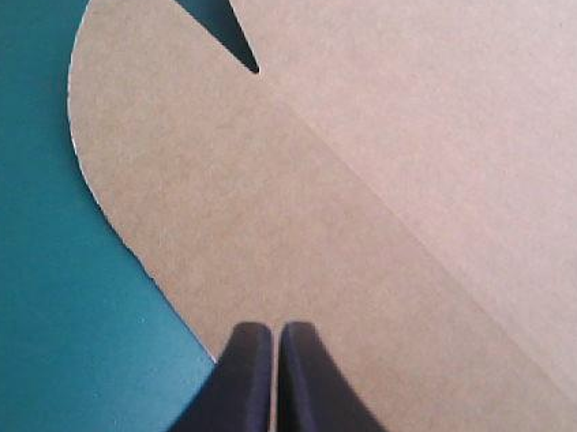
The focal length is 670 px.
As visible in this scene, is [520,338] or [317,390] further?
[520,338]

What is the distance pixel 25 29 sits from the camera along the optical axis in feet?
1.163

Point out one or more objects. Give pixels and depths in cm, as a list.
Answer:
- notch [242,55]: 34.8 cm

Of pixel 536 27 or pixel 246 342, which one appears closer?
pixel 246 342

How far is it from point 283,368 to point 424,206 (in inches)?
8.94

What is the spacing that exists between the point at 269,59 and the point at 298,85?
2.1cm

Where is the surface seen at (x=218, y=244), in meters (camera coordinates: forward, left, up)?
(0.309, 0.032, -0.013)

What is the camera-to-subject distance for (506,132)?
33.3 centimetres

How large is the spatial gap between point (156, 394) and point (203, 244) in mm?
68

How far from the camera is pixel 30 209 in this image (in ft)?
1.041

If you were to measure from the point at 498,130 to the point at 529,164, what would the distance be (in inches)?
0.88

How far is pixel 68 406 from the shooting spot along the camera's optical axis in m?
0.284

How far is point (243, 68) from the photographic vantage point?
0.344 metres

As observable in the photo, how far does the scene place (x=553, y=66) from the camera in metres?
0.348

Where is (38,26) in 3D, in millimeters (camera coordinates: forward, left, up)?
(355, 134, 102)

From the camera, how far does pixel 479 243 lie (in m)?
0.311

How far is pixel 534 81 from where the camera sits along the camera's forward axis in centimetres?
34.4
